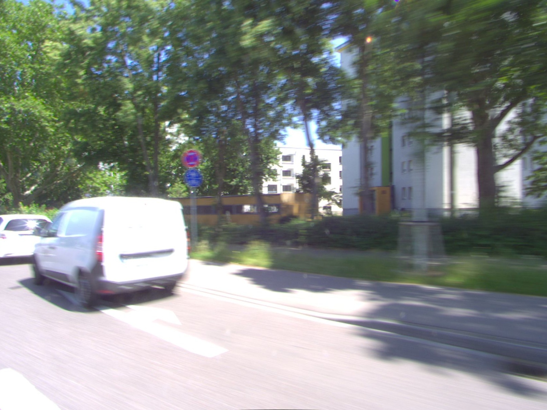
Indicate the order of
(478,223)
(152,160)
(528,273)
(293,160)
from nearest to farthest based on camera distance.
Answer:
(528,273)
(478,223)
(152,160)
(293,160)

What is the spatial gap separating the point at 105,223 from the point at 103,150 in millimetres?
17181

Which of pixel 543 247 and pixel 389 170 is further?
pixel 389 170

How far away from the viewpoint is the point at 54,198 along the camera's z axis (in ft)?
140

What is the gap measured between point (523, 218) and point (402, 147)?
2814 cm

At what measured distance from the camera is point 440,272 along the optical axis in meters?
6.66

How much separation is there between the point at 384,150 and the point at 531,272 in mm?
35892

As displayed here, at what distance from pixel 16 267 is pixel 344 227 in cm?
1008

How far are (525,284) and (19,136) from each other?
3737 centimetres

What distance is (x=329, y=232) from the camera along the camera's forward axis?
12.1 m

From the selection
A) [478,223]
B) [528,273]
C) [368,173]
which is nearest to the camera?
[528,273]

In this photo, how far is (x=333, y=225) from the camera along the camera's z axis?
39.0ft

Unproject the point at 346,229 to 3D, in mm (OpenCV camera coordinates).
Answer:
(2543, 838, 11690)

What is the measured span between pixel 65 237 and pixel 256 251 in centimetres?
502

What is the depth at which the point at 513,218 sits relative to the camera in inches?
360

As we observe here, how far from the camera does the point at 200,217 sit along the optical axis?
2092cm

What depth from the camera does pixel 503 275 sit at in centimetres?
608

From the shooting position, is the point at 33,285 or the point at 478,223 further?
the point at 478,223

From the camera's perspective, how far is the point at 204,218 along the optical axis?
2073cm

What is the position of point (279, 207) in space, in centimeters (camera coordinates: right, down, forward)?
(34, 15, 1780)

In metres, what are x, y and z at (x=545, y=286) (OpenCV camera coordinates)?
(4.53, 1.31, 5.52)

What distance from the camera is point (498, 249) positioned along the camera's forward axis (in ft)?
30.4

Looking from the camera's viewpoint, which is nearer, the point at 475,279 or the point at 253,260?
the point at 475,279
